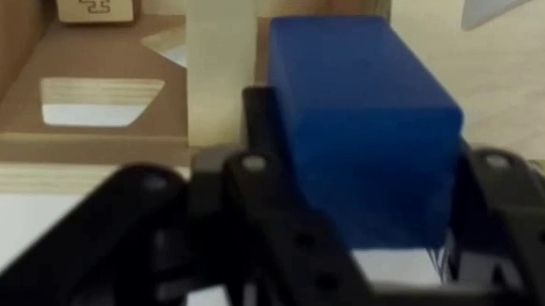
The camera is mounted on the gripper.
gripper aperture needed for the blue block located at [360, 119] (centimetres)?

About 3.2 centimetres

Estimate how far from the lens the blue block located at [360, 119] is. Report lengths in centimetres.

About 12.4 centimetres

